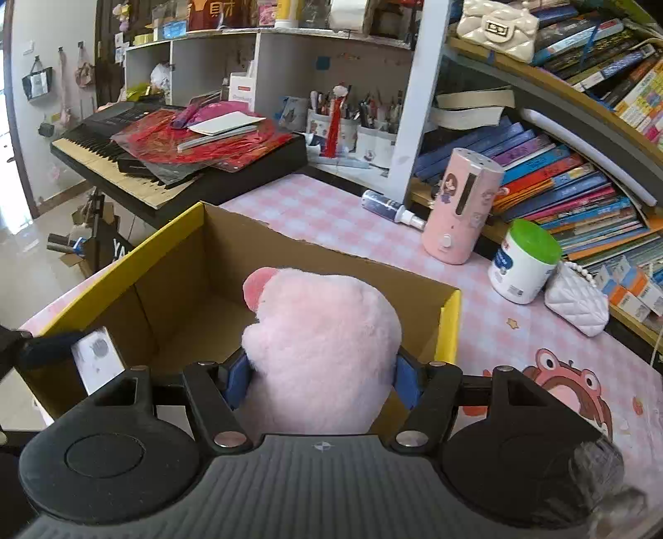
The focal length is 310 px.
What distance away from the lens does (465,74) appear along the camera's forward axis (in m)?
0.438

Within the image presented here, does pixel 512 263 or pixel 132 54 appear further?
pixel 132 54

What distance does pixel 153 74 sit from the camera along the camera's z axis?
0.901 meters

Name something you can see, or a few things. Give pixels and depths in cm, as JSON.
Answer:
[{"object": "keyboard", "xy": [151, 188], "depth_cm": 48.0}, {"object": "green-lidded tub", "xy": [524, 261], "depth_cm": 35.8}, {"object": "pink plush toy", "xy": [323, 331], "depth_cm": 11.1}, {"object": "white quilted purse", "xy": [576, 304], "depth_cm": 35.1}, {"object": "pink cylinder", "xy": [459, 207], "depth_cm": 38.7}, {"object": "spray bottle", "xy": [390, 210], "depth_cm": 50.2}]

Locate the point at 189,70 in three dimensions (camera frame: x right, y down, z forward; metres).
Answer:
(-0.434, -0.681, 0.796)

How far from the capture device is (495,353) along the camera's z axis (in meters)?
0.325

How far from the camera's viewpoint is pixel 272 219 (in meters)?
0.471

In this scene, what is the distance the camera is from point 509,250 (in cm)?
38.0

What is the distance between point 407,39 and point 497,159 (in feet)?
0.912

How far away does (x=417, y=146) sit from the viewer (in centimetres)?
45.9

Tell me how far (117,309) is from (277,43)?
0.722 meters

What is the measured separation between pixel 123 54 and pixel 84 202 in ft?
3.706

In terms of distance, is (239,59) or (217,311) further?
(239,59)

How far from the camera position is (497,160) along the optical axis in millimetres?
462

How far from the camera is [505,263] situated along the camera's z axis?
38.7 cm

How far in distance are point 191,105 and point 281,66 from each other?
252mm

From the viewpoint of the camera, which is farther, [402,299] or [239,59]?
[239,59]

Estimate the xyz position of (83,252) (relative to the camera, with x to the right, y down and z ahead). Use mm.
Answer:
(-1053, -103, 1078)
